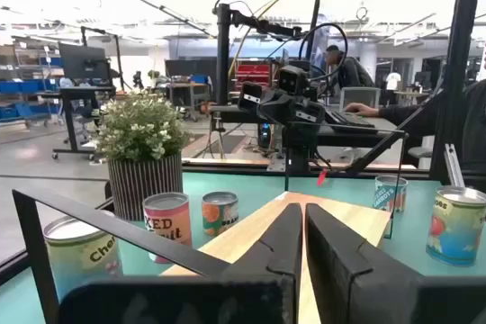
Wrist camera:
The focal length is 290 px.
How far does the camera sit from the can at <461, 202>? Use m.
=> Depth: 0.390 m.
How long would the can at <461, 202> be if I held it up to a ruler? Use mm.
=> My estimate is 112 mm.
